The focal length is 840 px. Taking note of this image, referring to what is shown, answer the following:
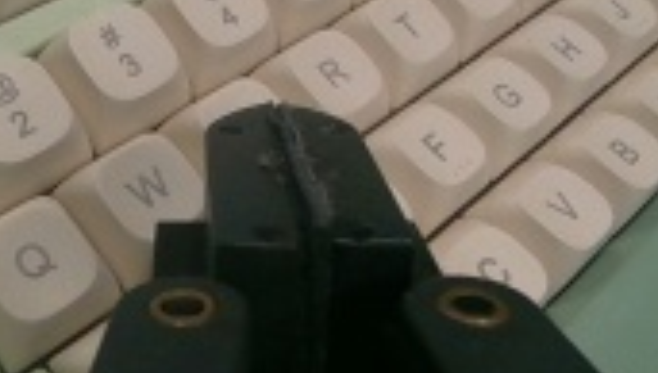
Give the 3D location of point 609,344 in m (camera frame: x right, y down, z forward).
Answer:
(0.038, 0.022, 0.125)

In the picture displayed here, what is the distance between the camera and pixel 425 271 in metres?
0.081

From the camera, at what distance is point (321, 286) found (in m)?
0.077

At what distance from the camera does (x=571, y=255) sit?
0.128 metres

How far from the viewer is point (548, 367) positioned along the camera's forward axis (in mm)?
69

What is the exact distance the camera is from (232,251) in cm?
7.5

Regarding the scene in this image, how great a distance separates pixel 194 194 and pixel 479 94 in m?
0.053

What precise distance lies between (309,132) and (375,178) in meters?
0.011

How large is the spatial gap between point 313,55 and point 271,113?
1.31 inches

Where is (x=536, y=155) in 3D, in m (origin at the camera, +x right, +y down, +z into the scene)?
(0.032, -0.005, 0.140)

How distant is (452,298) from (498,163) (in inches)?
2.44

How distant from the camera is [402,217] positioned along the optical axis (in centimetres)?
8.1

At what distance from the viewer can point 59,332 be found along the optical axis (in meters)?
0.097

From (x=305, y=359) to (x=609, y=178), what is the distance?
77mm

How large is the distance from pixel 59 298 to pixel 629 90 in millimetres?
105

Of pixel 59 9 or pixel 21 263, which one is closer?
pixel 21 263

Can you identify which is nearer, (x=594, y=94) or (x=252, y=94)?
(x=252, y=94)

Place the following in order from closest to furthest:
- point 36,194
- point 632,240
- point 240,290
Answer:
1. point 240,290
2. point 36,194
3. point 632,240

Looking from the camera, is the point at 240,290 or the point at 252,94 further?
the point at 252,94

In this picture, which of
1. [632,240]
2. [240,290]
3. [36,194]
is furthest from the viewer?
[632,240]

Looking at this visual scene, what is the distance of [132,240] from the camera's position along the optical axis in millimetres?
103

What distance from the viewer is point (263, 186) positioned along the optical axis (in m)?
0.085

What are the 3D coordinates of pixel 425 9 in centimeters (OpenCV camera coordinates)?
(1.5, -3.0, 14.3)
